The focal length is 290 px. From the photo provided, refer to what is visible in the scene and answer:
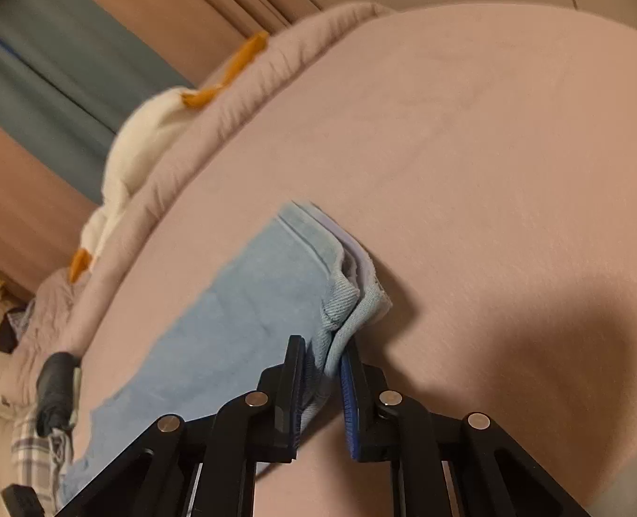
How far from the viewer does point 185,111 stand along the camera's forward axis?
24.35 inches

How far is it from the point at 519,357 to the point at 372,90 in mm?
253

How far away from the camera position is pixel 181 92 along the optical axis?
24.03 inches

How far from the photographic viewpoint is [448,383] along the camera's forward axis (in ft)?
0.322

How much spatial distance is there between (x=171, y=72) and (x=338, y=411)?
143.3 cm

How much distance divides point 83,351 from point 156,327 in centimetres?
59.0

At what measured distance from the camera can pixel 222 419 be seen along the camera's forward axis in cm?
6.7

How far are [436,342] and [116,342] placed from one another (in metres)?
0.511

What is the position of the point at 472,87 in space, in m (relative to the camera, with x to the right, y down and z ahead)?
(0.107, -0.121, 0.156)

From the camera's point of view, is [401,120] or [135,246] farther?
[135,246]

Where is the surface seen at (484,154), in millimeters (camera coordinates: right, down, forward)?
(88, -56, 128)

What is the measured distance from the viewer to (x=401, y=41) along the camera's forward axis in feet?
0.882

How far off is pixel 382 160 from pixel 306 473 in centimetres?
18.8

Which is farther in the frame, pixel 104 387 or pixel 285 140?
pixel 104 387

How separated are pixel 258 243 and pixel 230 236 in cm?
7.4

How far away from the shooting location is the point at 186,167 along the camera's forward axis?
1.687 feet

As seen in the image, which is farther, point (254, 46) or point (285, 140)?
point (254, 46)

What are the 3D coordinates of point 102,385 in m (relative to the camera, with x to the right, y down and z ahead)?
(-0.386, 0.220, 0.369)

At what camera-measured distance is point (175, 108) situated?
0.595m

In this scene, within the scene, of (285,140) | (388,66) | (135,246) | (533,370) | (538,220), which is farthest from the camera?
(135,246)

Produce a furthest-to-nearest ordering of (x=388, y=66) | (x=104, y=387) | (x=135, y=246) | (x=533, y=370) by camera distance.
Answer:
(x=135, y=246)
(x=104, y=387)
(x=388, y=66)
(x=533, y=370)

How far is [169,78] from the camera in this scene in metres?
0.994

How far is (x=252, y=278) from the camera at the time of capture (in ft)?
0.644
